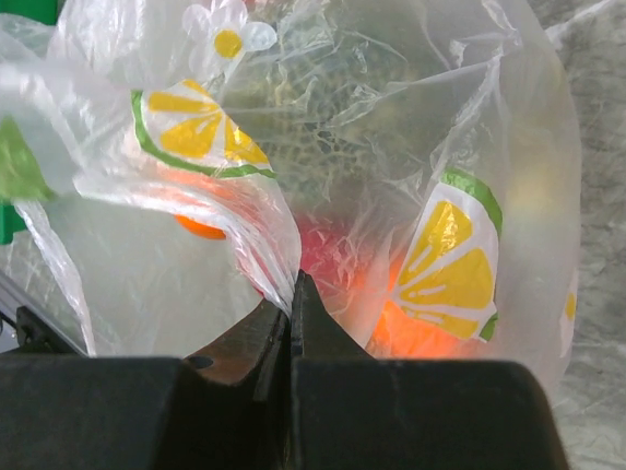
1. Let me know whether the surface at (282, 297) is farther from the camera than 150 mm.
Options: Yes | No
No
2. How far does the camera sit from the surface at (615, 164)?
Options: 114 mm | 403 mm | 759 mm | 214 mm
214 mm
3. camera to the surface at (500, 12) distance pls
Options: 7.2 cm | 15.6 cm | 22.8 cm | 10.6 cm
22.8 cm
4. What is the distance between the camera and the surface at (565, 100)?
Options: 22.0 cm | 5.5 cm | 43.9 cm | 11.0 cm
22.0 cm
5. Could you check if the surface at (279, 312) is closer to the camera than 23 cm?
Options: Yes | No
Yes
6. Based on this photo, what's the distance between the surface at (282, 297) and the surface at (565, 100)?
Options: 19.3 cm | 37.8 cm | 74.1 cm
19.3 cm
